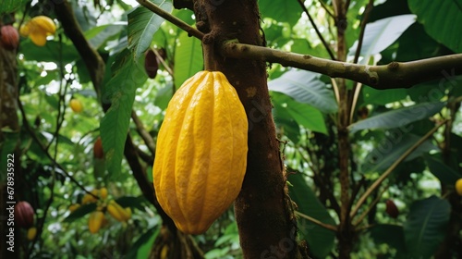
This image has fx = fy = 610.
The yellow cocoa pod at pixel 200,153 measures 11 centimeters across.
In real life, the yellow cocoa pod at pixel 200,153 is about 20 centimeters long.
